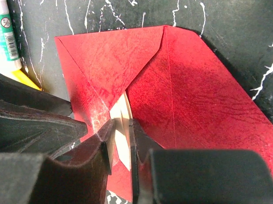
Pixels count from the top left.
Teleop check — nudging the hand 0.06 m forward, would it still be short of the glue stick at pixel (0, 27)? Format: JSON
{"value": true}
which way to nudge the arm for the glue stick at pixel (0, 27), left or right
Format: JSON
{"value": "left"}
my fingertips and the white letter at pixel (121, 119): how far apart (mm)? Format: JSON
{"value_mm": 2}
